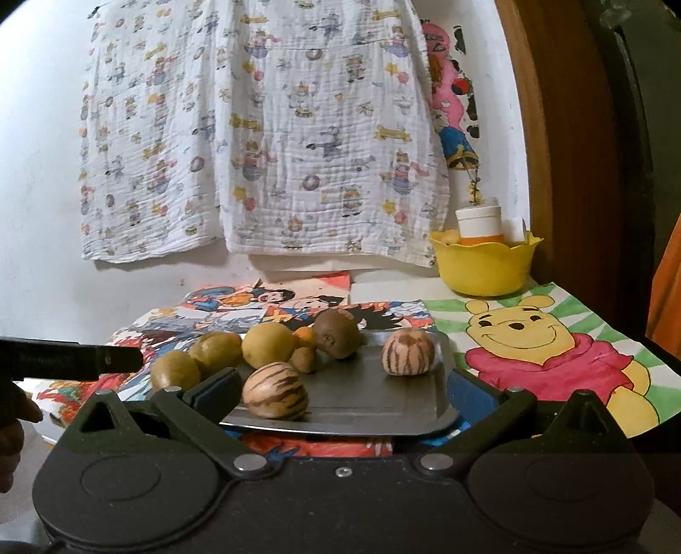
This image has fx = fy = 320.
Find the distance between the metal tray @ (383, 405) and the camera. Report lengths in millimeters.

It's about 265 millimeters away.

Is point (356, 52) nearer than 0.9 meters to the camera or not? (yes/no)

yes

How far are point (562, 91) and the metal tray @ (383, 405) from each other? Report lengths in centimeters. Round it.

That's roughly 63 centimeters.

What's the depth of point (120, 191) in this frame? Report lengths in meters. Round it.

The camera is 0.66 meters from point (120, 191).

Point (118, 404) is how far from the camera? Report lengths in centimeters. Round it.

Depth: 7 centimeters.

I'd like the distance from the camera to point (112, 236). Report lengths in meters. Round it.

0.69 meters or so.

